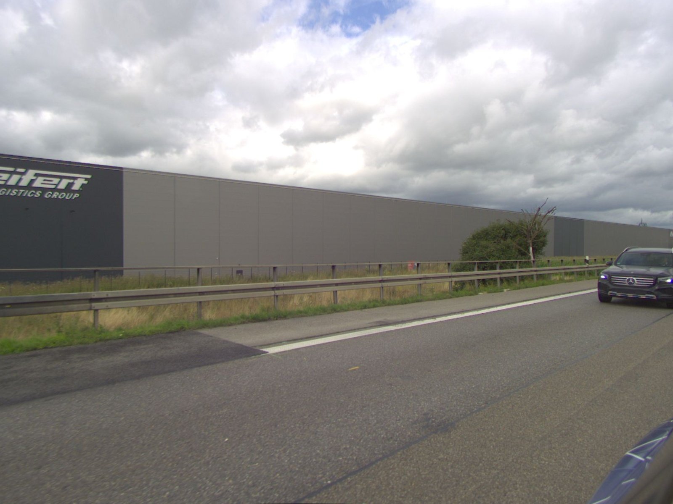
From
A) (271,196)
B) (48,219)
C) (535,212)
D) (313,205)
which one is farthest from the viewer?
(313,205)

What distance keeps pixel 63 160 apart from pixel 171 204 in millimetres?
14828

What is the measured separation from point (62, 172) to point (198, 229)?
1949 cm

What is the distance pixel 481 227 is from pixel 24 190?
51300mm

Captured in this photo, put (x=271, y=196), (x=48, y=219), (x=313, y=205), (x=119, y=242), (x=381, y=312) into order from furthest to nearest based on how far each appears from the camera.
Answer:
(x=313, y=205) > (x=271, y=196) > (x=119, y=242) > (x=48, y=219) > (x=381, y=312)

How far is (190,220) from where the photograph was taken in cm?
6222

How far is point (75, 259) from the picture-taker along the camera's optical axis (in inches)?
2033

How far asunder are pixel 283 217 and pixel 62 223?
3461 cm

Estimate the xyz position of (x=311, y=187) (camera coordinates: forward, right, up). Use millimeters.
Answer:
(78318, -4847, 11616)

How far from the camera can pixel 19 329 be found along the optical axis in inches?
768

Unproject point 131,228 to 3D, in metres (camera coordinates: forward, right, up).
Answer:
(56.31, -28.71, 3.18)

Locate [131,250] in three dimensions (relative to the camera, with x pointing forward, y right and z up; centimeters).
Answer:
(5634, -2871, 28)

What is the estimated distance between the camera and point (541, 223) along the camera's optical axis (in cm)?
2774

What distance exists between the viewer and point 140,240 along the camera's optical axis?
5711 centimetres

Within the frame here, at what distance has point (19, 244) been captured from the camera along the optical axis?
4752 cm

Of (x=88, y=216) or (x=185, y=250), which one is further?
(x=185, y=250)

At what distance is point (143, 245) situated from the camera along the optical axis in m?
57.4

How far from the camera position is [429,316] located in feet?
31.5

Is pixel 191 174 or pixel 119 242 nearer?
pixel 119 242

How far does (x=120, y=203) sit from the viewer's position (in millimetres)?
55121

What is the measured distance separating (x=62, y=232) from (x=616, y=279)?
57.3 metres

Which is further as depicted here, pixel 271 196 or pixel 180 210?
pixel 271 196

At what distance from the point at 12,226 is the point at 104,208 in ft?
34.6
